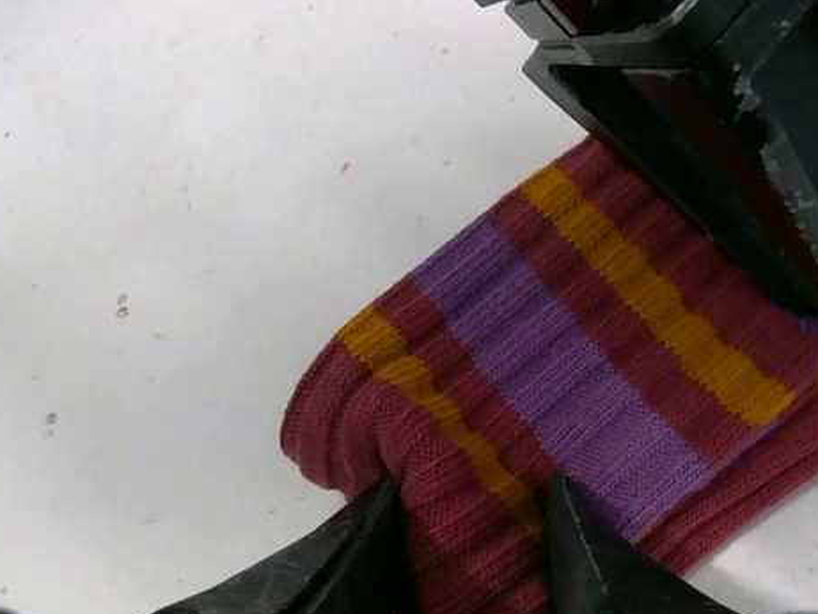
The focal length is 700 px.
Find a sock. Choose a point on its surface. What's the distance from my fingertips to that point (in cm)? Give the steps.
Where the fingertips would meet: at (475, 494), depth ≈ 14.9 cm
Sock: at (579, 336), depth ≈ 14.7 cm
Ahead = object depth − fingertip depth = 14.7 − 14.9 = -0.2 cm
Right of the fingertips ≈ 2.2 cm
Down from the fingertips ≈ -3.4 cm
Total distance = √(ahead² + right² + down²) = √((-0.2)² + 2.2² + (-3.4)²) = 4.1 cm
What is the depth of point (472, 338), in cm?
14.9
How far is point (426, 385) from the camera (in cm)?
14.5
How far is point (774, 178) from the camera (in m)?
0.082
